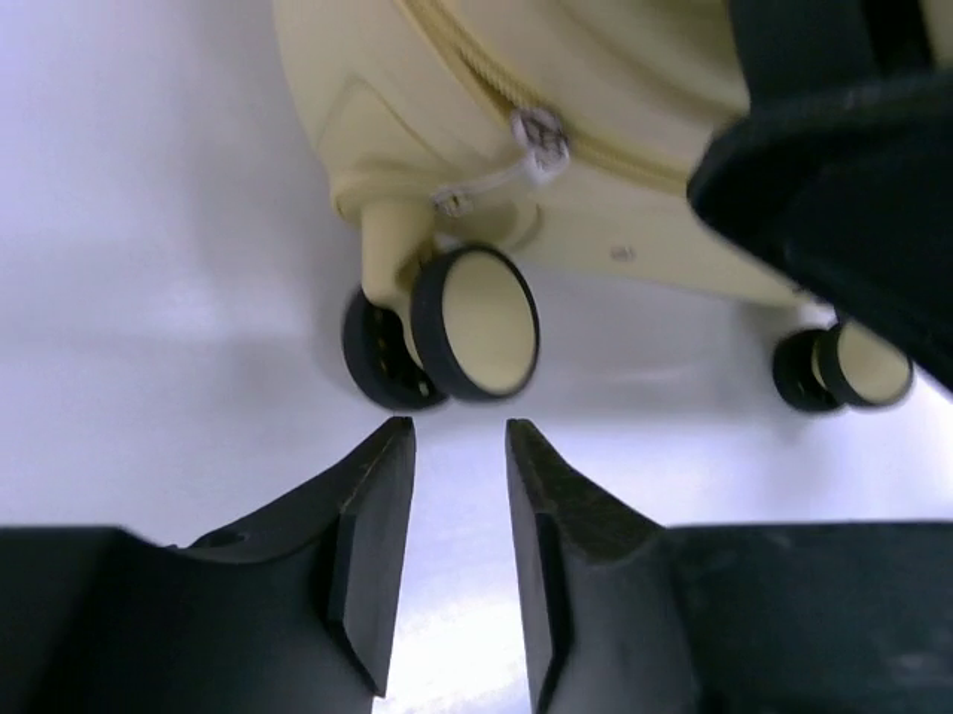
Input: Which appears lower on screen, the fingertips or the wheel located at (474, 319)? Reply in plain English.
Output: The fingertips are lower in the image.
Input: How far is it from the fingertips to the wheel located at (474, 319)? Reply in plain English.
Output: Close to 1.7 inches.
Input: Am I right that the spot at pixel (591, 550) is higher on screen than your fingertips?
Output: No.
